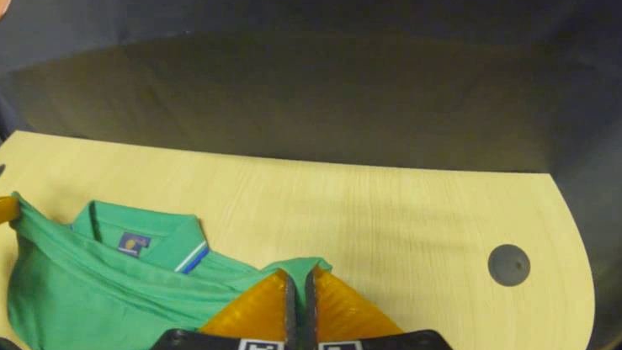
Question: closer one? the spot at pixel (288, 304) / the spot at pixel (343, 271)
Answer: The spot at pixel (288, 304).

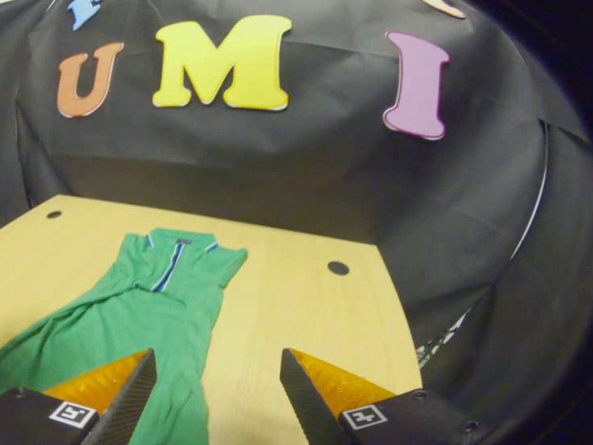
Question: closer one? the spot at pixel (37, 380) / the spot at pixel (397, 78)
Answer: The spot at pixel (37, 380).

